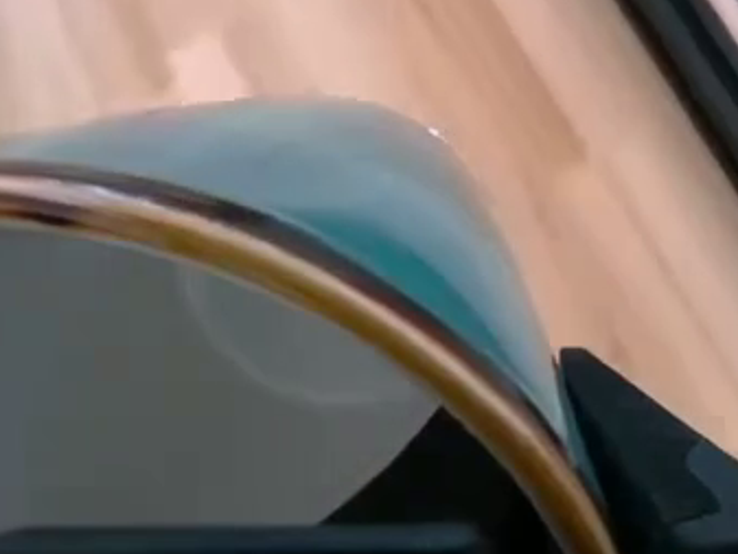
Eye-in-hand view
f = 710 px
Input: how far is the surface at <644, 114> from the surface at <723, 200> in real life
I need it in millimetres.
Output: around 41 millimetres
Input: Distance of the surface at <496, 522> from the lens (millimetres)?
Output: around 61 millimetres
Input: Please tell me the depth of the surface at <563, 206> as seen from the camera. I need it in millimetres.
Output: around 236 millimetres
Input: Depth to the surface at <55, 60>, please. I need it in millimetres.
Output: around 269 millimetres
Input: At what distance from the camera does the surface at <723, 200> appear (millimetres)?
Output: around 229 millimetres
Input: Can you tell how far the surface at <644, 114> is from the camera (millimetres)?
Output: around 239 millimetres
